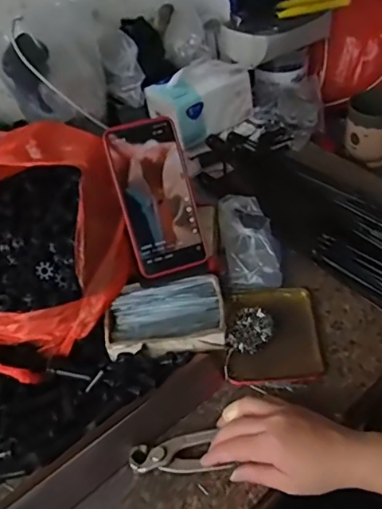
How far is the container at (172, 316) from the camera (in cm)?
55.7
